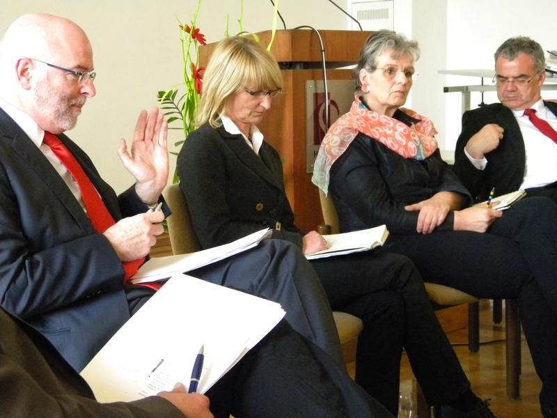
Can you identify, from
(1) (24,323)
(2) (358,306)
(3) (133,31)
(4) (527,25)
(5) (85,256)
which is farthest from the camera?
(4) (527,25)

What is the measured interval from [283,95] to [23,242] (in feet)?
5.19

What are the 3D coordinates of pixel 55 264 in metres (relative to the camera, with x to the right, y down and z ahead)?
(-0.46, 0.11, 1.55)

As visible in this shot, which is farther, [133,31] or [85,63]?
[133,31]

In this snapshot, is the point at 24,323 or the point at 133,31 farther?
the point at 133,31

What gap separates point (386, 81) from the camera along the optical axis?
2.76 meters

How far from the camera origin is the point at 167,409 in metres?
1.16

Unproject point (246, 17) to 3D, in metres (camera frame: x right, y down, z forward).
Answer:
(-0.21, -1.26, 4.98)

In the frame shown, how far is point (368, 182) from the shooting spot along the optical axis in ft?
8.49

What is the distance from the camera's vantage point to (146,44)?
444cm

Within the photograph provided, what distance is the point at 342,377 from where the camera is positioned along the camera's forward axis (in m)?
1.45

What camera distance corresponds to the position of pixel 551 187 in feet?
10.1

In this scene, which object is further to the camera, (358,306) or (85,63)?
(358,306)

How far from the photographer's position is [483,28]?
580cm

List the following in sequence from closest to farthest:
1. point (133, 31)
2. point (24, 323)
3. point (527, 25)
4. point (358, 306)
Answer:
1. point (24, 323)
2. point (358, 306)
3. point (133, 31)
4. point (527, 25)

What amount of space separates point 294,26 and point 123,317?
4028mm

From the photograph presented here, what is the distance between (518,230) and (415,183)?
0.41 meters

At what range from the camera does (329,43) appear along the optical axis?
9.89 feet

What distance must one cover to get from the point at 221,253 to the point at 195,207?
1.63 feet

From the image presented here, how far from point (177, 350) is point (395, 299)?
0.95 m

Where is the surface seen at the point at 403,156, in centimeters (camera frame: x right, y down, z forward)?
(45, -19, 271)

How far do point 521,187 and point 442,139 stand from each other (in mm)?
3098

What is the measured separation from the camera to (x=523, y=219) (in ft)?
8.08
